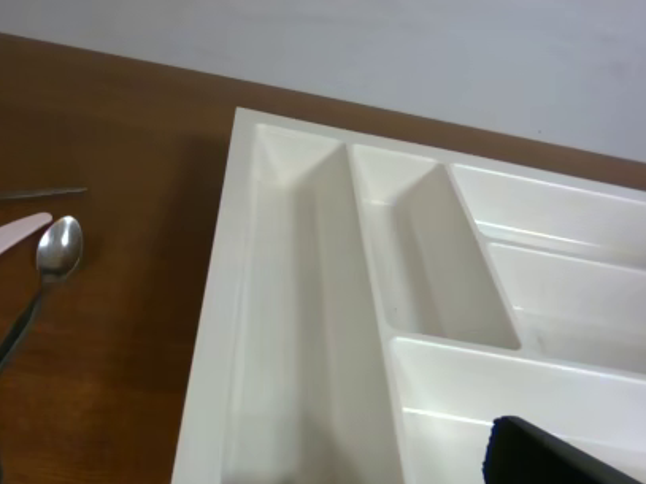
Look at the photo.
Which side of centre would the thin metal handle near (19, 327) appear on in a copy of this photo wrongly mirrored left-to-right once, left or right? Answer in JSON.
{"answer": "right"}
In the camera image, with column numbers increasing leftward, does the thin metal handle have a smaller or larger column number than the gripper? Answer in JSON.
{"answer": "larger"}
